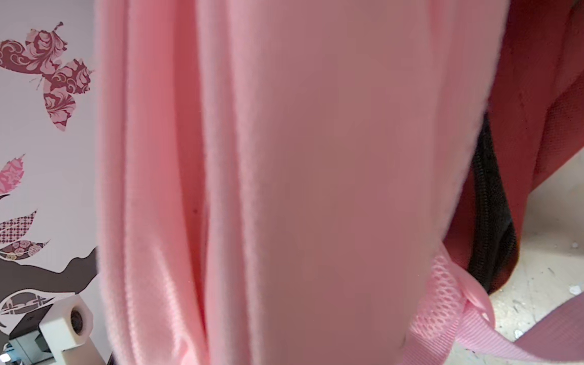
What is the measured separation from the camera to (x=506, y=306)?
8.35 inches

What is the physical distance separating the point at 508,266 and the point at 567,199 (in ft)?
0.14

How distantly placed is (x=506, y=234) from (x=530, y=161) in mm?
37

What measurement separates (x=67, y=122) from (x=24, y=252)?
24.2 cm

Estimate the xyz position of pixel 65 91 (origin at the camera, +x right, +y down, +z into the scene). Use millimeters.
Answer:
(-435, -161, 648)

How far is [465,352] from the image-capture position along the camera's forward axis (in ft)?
0.79

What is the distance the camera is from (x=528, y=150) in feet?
0.58

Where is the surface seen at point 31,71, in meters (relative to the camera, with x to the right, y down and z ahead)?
(-0.479, -0.188, 0.619)

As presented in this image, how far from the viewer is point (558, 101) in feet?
0.57

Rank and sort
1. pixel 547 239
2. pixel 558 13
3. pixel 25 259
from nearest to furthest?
pixel 558 13
pixel 547 239
pixel 25 259

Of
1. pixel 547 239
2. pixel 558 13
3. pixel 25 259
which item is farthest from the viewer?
pixel 25 259

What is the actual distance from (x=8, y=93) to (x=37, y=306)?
1.211ft

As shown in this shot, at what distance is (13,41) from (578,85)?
79.2 cm

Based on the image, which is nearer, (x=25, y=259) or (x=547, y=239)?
(x=547, y=239)

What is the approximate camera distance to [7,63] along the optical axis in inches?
23.58

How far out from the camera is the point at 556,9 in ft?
0.54

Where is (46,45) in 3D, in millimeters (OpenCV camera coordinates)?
(-458, -236, 632)

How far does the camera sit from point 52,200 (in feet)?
2.08

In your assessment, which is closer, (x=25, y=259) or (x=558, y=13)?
(x=558, y=13)

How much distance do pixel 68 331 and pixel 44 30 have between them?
60.1cm

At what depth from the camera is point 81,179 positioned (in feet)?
2.17

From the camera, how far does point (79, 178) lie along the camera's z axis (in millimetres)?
660
